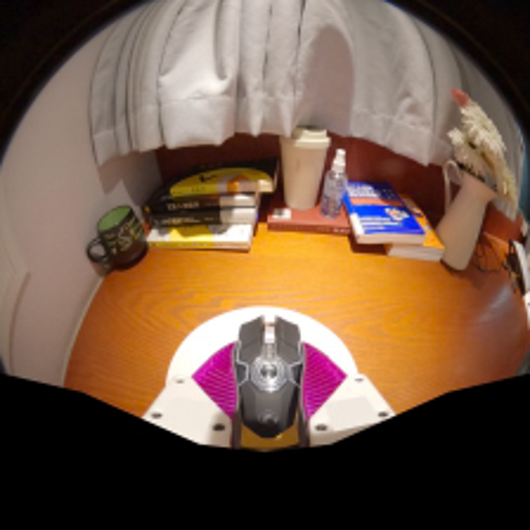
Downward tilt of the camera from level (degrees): 47°
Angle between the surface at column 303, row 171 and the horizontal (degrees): 84°
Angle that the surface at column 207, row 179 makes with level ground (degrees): 2°
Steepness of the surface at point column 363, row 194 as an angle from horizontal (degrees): 7°
